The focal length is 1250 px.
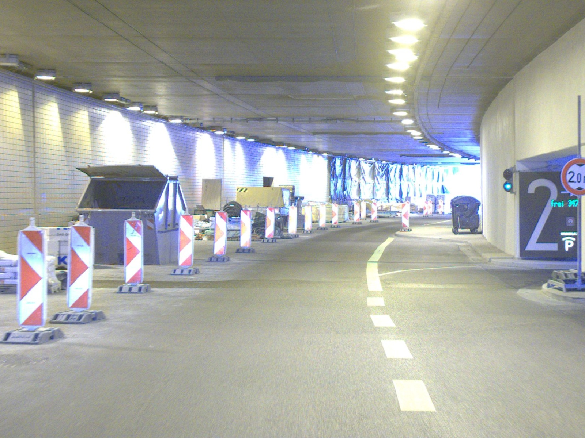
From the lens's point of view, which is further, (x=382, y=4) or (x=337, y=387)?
(x=382, y=4)

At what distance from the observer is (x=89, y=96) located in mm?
35059

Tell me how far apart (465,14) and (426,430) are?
12.1 m

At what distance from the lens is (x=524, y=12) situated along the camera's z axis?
19.2 metres

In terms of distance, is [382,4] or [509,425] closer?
[509,425]

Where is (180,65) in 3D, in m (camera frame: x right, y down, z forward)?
(-2.51, -3.42, 28.17)

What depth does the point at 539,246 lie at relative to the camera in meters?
29.3

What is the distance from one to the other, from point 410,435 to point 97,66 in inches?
844

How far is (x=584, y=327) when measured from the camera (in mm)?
15269

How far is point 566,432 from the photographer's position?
838cm

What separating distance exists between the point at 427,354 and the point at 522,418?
11.5ft

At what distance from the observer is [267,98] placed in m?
37.4

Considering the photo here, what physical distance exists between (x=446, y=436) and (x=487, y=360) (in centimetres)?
397

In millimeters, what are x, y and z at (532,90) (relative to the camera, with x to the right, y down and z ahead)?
(5422, -2894, 28300)

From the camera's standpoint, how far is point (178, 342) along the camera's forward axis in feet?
43.8

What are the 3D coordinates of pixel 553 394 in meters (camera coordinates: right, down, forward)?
(2.09, 1.39, 10.03)

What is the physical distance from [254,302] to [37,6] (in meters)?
5.61

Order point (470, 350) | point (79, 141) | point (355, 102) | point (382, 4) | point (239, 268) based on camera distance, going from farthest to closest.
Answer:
point (355, 102) > point (79, 141) > point (239, 268) > point (382, 4) > point (470, 350)

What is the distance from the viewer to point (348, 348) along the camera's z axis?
12.9m

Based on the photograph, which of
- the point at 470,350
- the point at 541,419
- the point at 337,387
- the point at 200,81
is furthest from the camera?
the point at 200,81

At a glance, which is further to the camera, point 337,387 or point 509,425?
point 337,387

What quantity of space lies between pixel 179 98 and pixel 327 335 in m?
24.4

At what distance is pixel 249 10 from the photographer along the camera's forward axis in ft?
63.7
